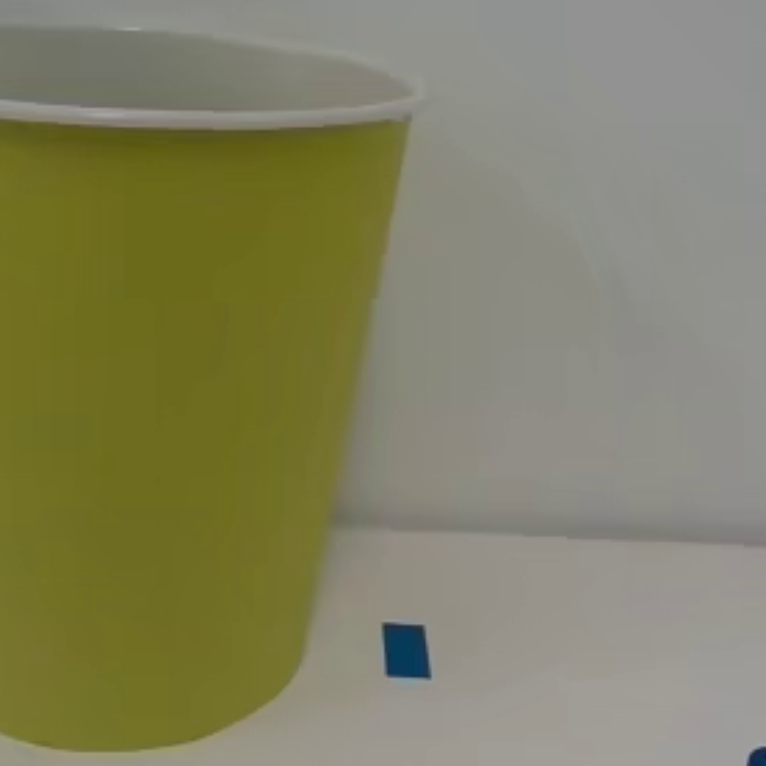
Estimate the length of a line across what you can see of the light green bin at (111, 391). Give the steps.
True size ≈ 27.5 cm
Opposite edges: (47, 749), (95, 29)
Size in pixels = √((95 − 47)² + (749 − 29)²) = 722 px
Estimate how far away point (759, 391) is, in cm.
53.5
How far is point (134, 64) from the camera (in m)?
0.425
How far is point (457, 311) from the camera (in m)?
0.500
